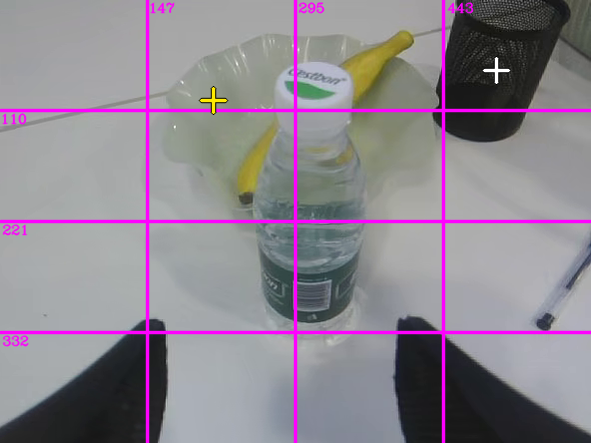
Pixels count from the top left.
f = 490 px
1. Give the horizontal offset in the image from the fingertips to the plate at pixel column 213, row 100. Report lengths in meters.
0.056 m to the left
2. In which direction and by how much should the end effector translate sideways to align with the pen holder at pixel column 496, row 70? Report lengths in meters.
0.170 m to the right
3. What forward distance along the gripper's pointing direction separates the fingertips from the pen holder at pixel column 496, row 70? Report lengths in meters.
0.301 m
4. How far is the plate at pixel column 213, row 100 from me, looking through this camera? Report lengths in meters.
0.428 m
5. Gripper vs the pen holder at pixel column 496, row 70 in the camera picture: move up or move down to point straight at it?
up
